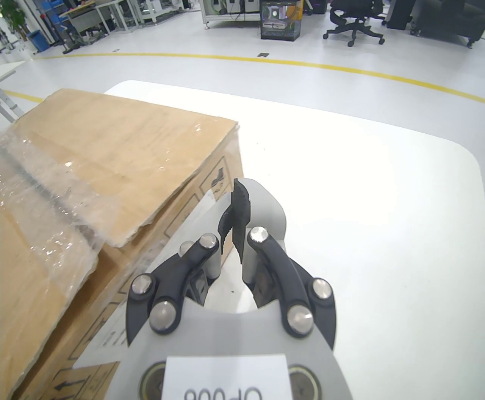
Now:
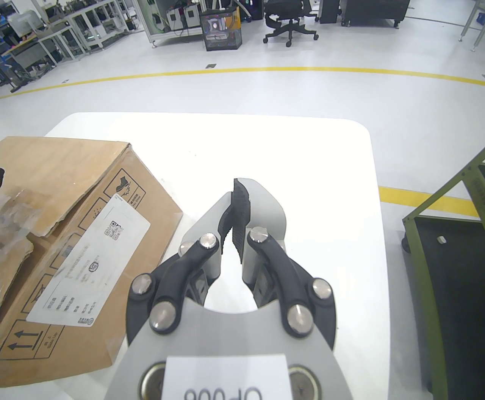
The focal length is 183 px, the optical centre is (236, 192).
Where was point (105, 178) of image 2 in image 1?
[205, 168]
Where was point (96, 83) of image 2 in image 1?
[146, 57]
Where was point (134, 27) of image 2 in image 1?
[189, 6]
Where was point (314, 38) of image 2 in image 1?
[379, 42]
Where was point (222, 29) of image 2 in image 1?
[282, 18]
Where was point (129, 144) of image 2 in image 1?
[236, 123]
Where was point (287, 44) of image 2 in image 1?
[349, 44]
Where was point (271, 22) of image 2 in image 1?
[336, 17]
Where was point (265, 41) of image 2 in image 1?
[325, 37]
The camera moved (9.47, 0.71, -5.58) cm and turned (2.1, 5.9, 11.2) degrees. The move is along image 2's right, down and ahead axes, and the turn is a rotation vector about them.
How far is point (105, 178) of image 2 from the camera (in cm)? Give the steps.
Match in image 1: (205, 168)
Lens distortion: small
Corrected for the turn = (205, 168) rotated by (-2.1, -5.9, -11.2) degrees = (182, 183)
Shift in x = 182 - 105 = 77 px
Pixels from centre = 182 - 236 = -54 px
Depth = (focal length * move right - pixels from centre * move ahead) / shift = (183 * 9.47 - (-54) * (-5.58)) / 77 = (1733.01 - 301.32) / 77 = 1431.69 / 77 = 18.6 cm
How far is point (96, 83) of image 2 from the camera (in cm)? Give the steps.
Match in image 1: (146, 57)
Lens distortion: too large to triangulate
Depth ≈ 242.4 cm
